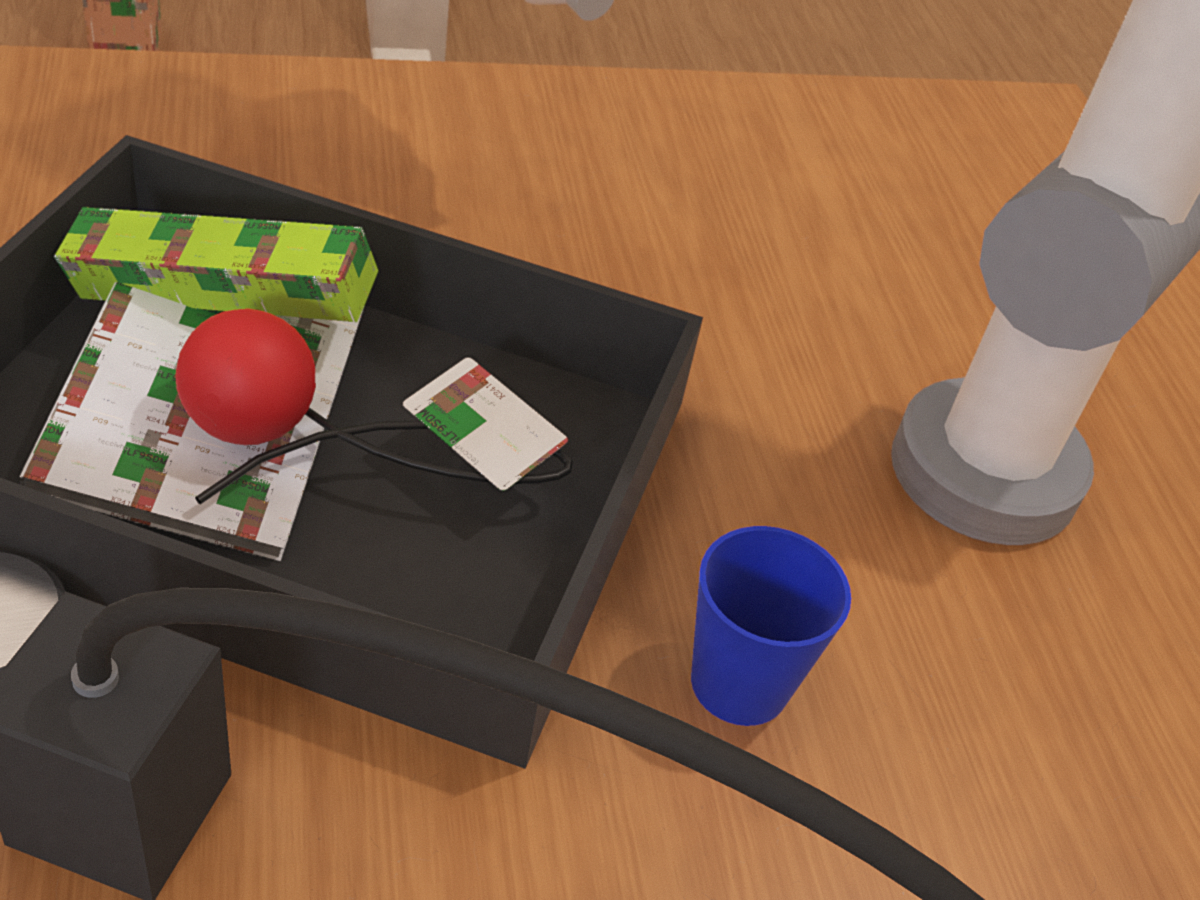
What's the camera's distance to the box at (222, 262), in cm?
The camera is 80.9 cm from the box at (222, 262).
What's the camera's distance to the cup at (768, 604), in cm?
The camera is 76.3 cm from the cup at (768, 604).
What's the camera's distance to point (16, 645), in cm?
The camera is 68.1 cm from point (16, 645).
What's the camera's distance to point (19, 759), in cm?
The camera is 57.9 cm from point (19, 759).
What's the camera's distance to the card at (485, 423), in cm?
The camera is 81.4 cm from the card at (485, 423).
